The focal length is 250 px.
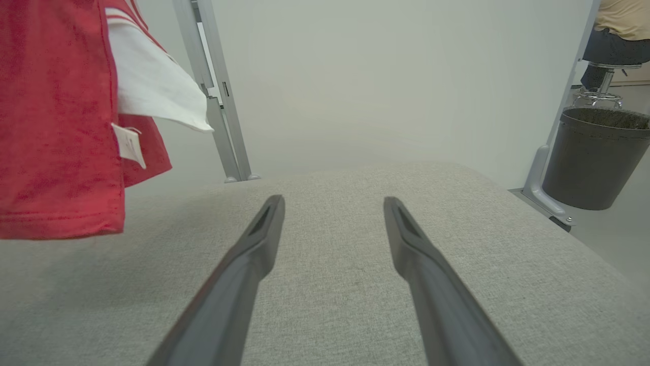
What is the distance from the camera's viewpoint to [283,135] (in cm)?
70.1

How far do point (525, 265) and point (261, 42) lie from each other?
0.641 meters

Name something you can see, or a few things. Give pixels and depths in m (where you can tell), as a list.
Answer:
- dark bin [599, 157]: 0.812 m
- garment [56, 127]
- person [617, 21]

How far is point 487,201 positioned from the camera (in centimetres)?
34.0

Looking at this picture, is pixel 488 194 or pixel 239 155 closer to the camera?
pixel 488 194

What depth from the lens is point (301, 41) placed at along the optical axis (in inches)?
23.54

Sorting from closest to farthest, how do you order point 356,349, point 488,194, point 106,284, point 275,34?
point 356,349, point 106,284, point 488,194, point 275,34

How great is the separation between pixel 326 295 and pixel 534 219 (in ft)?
0.900

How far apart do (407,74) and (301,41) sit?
0.287 meters

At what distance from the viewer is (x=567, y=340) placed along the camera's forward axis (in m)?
0.177

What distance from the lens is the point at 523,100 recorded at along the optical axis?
0.736 meters

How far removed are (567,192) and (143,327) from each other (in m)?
1.280

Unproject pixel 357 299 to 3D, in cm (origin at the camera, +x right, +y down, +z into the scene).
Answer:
(2.9, 10.2, 21.9)

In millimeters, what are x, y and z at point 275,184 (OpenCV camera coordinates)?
(-82, 4, 419)

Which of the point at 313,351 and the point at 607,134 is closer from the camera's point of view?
the point at 313,351

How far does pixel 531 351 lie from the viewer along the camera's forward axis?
173mm

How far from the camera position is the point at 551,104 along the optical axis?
0.752m

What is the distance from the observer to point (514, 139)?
2.608 ft
